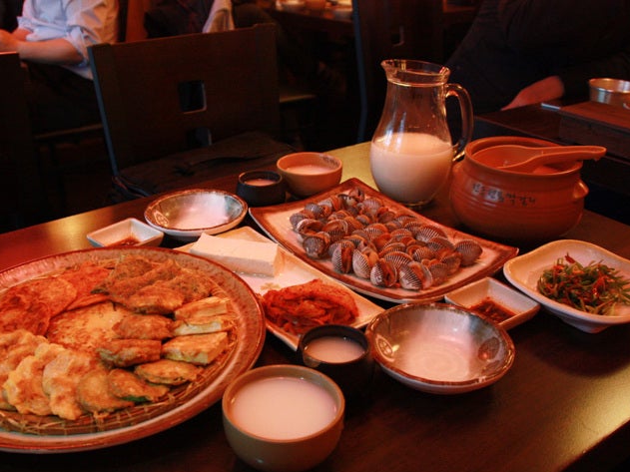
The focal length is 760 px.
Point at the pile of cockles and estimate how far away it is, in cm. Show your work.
Pixel: (381, 242)
Endpoints: (290, 219), (471, 264)
Span in the image = √((471 - 290)² + (264 - 219)²) = 187 px
Physical span ≈ 23.6 cm
Depth = focal length · physical span / span in the image = 760 · 23.6 / 187 = 95.9 cm
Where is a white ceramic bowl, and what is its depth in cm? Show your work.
Pixel: (439, 347)
Endpoints: (366, 335), (513, 359)
Span in the image = √((513 - 366)² + (359 - 335)²) = 149 px
Physical span ≈ 15.6 cm
Depth = focal length · physical span / span in the image = 760 · 15.6 / 149 = 79.6 cm
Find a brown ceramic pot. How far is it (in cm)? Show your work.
Pixel: (516, 196)
Endpoints: (451, 186), (582, 206)
Span in the image = √((582 - 451)² + (206 - 186)²) = 133 px
Physical span ≈ 17.1 cm
Depth = focal length · physical span / span in the image = 760 · 17.1 / 133 = 97.7 cm
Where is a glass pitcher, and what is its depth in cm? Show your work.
Pixel: (416, 132)
Endpoints: (407, 205), (426, 62)
Span in the image = √((426 - 407)² + (205 - 62)²) = 144 px
Physical span ≈ 20.8 cm
Depth = focal length · physical span / span in the image = 760 · 20.8 / 144 = 109.8 cm
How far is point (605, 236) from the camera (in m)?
1.039
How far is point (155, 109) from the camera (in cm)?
149.4
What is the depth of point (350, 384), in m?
0.726
